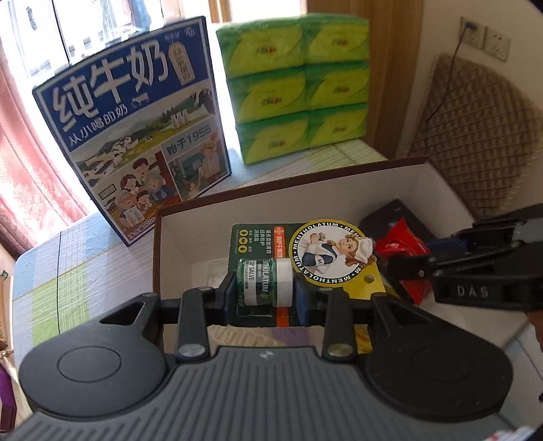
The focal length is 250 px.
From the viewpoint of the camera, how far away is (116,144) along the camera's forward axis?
0.265 meters

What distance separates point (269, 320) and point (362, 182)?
0.693 ft

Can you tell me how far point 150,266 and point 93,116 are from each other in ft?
0.735

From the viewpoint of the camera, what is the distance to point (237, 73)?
340 mm

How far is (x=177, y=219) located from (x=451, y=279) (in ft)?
0.835

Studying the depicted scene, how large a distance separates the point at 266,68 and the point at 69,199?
50.45 inches

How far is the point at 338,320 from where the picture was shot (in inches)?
2.98

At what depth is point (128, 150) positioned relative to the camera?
281mm

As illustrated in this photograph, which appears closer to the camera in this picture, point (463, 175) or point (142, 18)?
point (463, 175)

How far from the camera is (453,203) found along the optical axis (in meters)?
0.251

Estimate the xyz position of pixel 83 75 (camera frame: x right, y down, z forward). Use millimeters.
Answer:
(-196, -151, 185)

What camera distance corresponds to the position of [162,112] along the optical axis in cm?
28.8

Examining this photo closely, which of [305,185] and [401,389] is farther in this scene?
[305,185]

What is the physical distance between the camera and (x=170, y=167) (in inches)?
13.71

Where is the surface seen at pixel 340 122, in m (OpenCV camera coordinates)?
(0.143, -0.183, 0.451)

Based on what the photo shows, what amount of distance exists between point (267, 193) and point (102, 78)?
0.758 ft

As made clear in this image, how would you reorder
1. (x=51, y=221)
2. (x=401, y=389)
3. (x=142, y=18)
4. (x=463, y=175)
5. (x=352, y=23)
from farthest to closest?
(x=142, y=18) > (x=51, y=221) > (x=463, y=175) > (x=352, y=23) > (x=401, y=389)

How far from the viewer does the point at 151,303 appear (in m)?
0.085

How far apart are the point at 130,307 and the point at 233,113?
1.199ft

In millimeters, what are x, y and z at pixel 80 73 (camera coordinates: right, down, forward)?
(-198, -153, 181)

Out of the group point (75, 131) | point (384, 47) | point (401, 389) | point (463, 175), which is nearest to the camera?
point (401, 389)

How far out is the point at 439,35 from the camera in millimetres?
500

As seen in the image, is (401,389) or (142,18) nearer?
(401,389)
